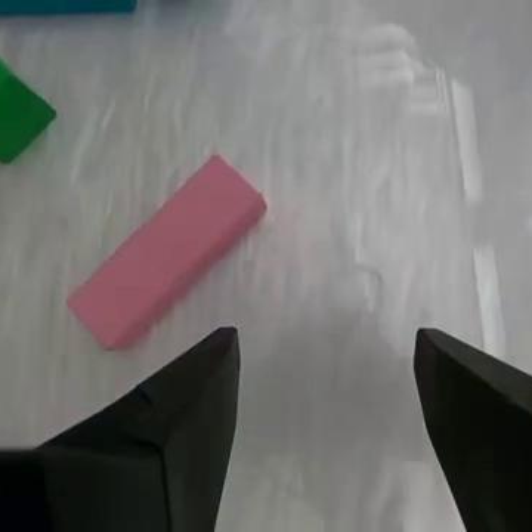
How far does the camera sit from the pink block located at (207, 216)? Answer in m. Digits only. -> 0.165
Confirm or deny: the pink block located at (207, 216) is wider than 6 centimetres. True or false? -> False.
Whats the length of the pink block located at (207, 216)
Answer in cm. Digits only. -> 7.3
